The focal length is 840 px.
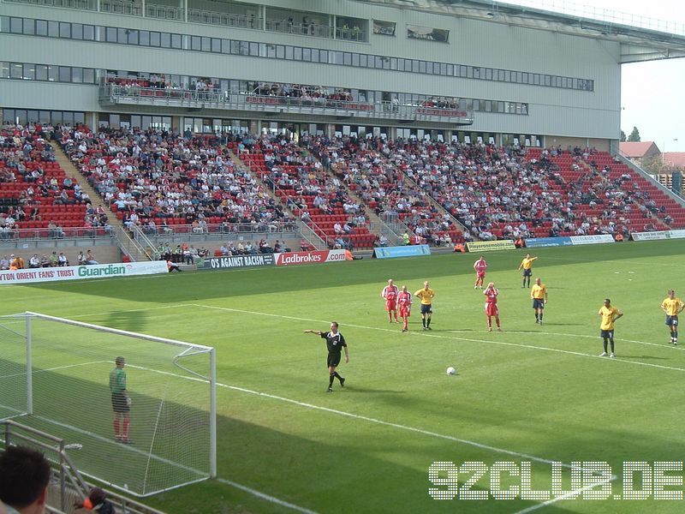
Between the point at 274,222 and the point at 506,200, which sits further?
the point at 506,200

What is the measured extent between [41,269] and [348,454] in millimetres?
31731

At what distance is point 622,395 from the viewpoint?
19.1m

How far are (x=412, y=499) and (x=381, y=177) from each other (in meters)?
54.8

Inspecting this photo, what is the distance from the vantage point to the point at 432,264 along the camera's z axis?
5203cm

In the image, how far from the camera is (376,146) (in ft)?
233

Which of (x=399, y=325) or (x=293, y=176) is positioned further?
(x=293, y=176)

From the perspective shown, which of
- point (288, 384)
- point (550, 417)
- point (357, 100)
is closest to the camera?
point (550, 417)

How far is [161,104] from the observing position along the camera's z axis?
58.3 metres

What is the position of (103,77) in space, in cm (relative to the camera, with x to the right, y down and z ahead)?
(-1634, -1225, 5722)

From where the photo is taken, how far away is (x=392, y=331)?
1096 inches

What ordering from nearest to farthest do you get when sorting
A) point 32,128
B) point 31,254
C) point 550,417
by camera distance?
point 550,417 < point 31,254 < point 32,128

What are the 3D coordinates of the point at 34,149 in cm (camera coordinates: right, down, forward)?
(-1935, -676, 5269)

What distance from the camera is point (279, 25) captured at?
64875 mm

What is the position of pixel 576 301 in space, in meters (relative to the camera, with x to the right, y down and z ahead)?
(9.78, 1.88, 35.00)

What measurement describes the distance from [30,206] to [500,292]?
1047 inches

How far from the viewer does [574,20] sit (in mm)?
72125

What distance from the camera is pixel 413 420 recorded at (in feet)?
56.4

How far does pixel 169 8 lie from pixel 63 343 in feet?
133

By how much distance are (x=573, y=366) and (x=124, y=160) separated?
39613 millimetres

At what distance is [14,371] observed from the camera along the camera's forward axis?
2055 centimetres

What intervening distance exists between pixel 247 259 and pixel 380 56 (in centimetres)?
2743

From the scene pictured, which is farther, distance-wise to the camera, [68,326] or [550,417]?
[68,326]
